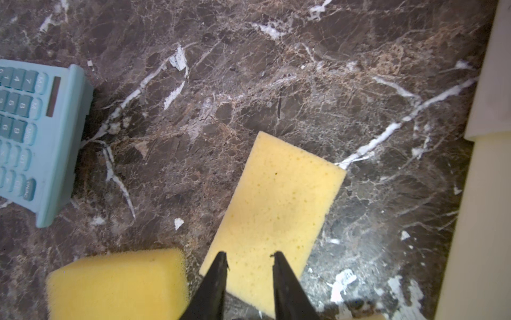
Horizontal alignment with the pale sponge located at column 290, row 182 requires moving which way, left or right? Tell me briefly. Going by the photo, right.
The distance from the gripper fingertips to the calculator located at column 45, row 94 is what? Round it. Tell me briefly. Something like 9 inches.
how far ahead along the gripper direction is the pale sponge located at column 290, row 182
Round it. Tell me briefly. Roughly 2 inches.
